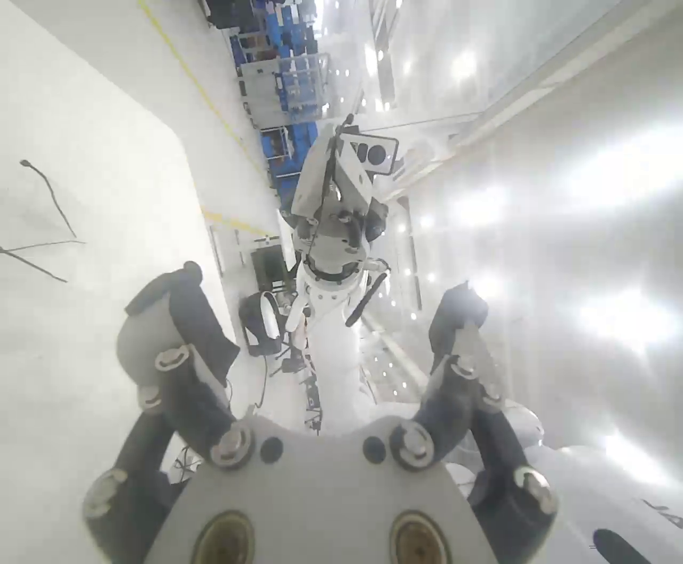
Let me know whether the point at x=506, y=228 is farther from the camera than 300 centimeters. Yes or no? yes
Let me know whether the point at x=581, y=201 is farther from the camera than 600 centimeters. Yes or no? no
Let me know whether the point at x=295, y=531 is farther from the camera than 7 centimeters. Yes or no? no
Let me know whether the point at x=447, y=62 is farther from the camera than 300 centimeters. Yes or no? yes
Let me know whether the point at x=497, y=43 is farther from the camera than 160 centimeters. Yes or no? yes
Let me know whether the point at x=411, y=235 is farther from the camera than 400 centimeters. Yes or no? yes
